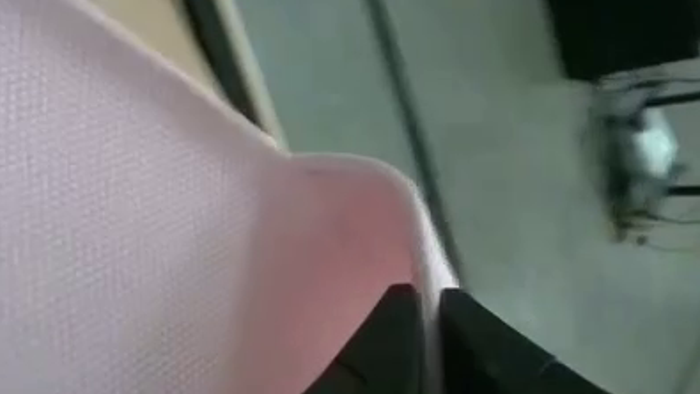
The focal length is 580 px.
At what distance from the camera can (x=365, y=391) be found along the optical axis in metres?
0.066

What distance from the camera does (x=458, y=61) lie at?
2.017 metres

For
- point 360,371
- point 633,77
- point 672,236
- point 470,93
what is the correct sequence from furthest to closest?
1. point 672,236
2. point 633,77
3. point 470,93
4. point 360,371

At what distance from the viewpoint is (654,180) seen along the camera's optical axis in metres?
2.748

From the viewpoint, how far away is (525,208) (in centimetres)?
224.9

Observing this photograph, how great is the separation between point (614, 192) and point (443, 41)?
135.3cm

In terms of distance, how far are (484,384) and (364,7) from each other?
1.767 meters

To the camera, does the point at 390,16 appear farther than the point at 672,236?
No

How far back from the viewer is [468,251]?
199.5 centimetres

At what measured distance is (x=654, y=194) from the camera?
276.0 centimetres

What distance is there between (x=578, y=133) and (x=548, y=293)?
756mm

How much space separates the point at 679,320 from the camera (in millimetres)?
3272

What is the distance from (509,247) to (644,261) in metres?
1.252

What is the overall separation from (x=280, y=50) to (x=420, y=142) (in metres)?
0.568

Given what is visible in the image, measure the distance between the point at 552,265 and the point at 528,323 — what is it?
28.7cm

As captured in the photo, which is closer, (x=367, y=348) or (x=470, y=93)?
(x=367, y=348)

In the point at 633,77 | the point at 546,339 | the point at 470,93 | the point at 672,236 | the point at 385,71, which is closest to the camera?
the point at 385,71

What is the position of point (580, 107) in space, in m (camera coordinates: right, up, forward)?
(1.058, 0.410, 2.587)

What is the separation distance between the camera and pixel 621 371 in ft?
9.003

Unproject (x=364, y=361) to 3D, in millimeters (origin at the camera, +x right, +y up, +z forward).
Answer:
(2, -21, 75)

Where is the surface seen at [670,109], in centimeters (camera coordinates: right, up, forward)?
(167.6, 45.9, 290.7)

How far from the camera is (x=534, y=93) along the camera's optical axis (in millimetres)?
2332

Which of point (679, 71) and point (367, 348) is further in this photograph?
point (679, 71)
